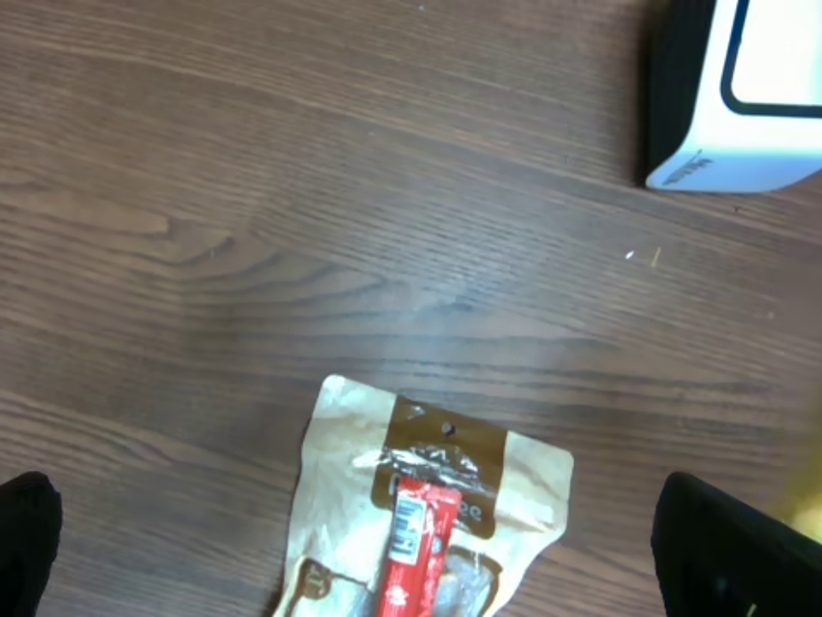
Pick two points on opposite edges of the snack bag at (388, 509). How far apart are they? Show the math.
Actual size ≈ 15.3 cm
Edge pixels: (294, 494), (558, 537)
Size in the image = √((558 − 294)² + (537 − 494)²) = 267 px
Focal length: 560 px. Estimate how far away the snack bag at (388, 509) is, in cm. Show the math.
Depth = focal length × actual size / size in the image = 560 × 15.3 / 267 = 32.1 cm
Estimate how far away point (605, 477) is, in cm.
33.2
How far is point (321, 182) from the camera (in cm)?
33.5
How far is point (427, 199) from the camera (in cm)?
33.6
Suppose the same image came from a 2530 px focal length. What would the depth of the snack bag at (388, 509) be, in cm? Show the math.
Depth = focal length × actual size / size in the image = 2530 × 15.3 / 267 = 145.0 cm
